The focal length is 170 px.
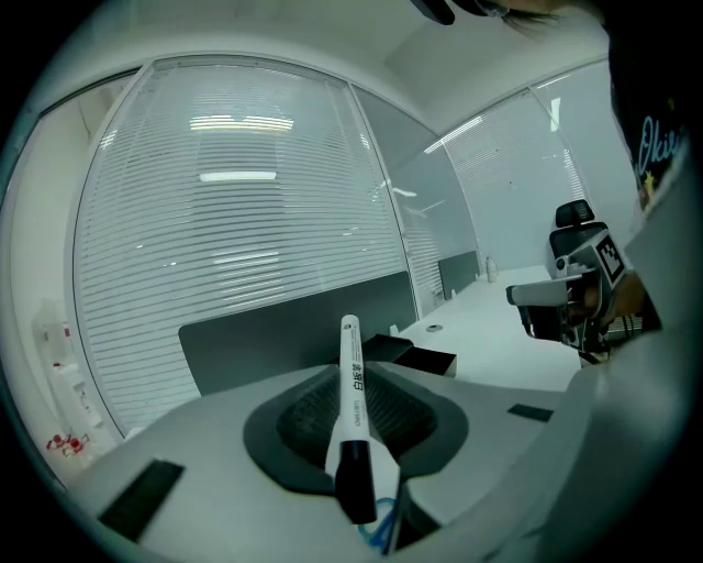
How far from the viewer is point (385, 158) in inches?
30.41

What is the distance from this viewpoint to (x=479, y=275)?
129.0 cm

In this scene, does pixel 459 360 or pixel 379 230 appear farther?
pixel 379 230

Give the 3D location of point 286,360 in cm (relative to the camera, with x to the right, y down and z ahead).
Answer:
(-16.6, 21.5, 39.7)

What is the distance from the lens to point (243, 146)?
1.356 feet

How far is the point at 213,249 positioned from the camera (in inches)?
14.28

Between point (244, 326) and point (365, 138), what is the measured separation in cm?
100.5

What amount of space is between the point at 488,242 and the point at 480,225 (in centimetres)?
18.2

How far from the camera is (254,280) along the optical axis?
415 millimetres

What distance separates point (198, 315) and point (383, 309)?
0.57 metres

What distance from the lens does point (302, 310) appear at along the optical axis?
1.432ft

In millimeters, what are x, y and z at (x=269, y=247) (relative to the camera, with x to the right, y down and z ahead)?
(-228, -89, 448)

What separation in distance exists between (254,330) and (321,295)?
0.20 m

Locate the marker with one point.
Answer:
(353, 407)

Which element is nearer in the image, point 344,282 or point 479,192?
point 344,282

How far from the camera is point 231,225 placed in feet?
1.28

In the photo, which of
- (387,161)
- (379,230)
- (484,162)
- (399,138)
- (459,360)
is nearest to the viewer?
(459,360)

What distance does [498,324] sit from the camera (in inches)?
17.91
